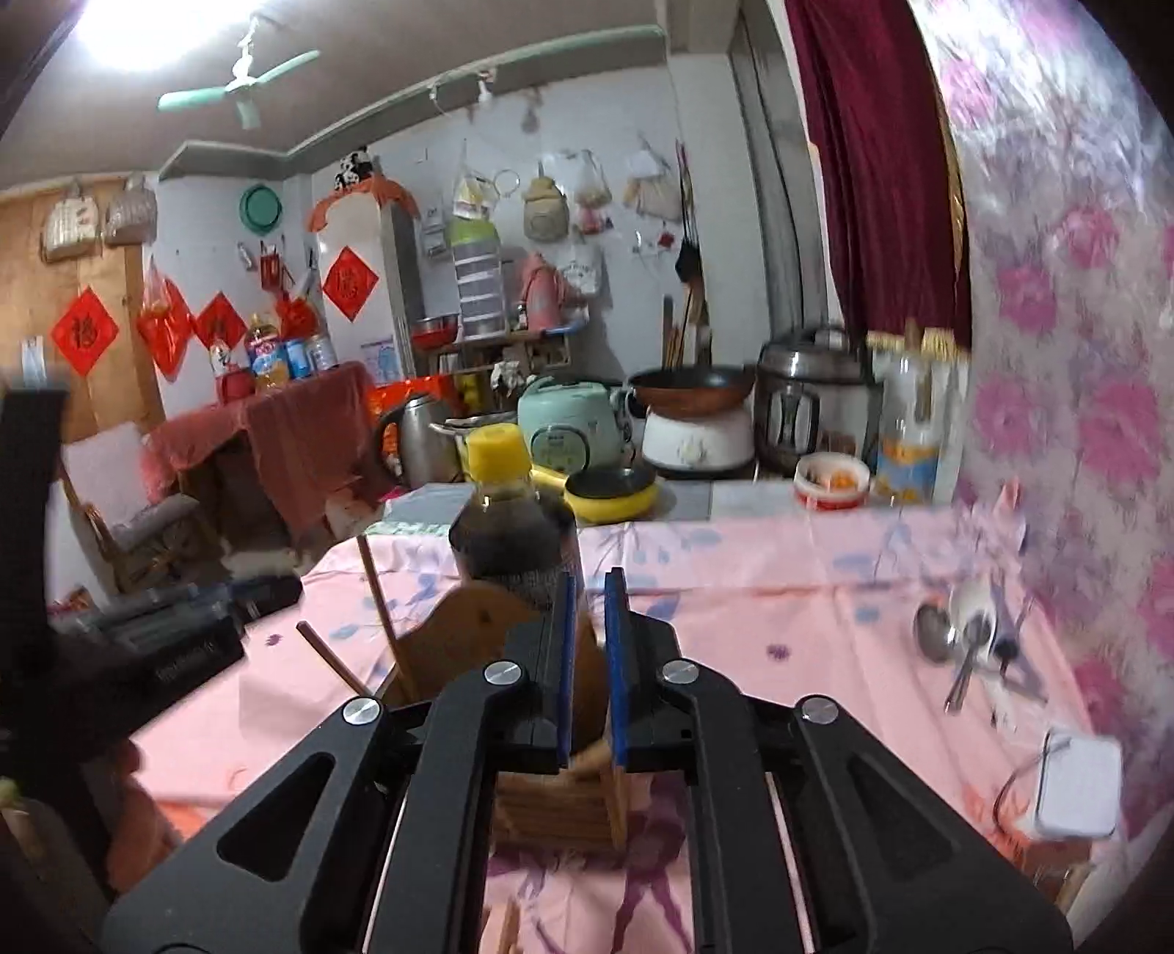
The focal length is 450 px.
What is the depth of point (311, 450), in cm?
166.0
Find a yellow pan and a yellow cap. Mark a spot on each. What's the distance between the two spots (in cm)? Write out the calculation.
Yellow pan: at (601, 494), depth: about 69.3 cm
Yellow cap: at (499, 459), depth: about 23.5 cm
Gap in the image plane: about 8.1 cm
Depth gap = 69.3 - 23.5 = 45.8 cm
Distance = sqrt(gap in the image plane^2 + depth gap^2) = sqrt(8.1^2 + 45.8^2) = 46.5 cm
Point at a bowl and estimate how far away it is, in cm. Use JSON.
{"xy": [813, 472], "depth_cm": 63.1}
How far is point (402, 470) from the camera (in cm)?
103.1
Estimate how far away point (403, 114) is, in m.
1.837
